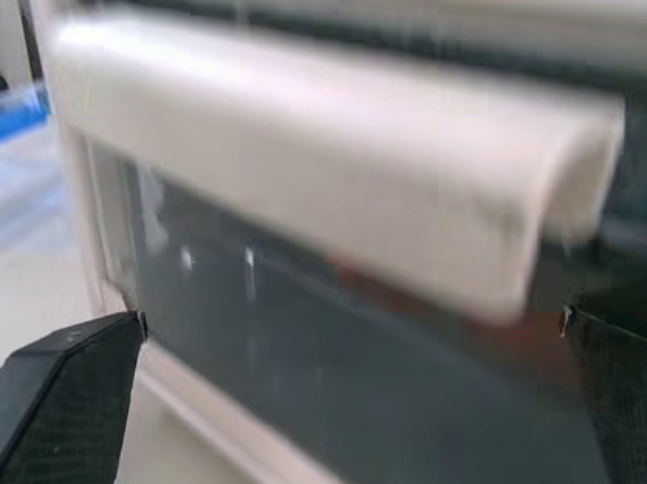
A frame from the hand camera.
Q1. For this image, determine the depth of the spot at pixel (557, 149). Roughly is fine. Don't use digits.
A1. Eight centimetres.

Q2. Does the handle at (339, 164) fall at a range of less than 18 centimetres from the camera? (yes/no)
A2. Yes.

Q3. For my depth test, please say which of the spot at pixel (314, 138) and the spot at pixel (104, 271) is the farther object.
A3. The spot at pixel (104, 271).

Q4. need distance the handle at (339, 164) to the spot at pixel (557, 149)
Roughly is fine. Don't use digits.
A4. Three centimetres.

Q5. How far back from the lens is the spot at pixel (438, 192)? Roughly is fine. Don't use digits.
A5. Nine centimetres.

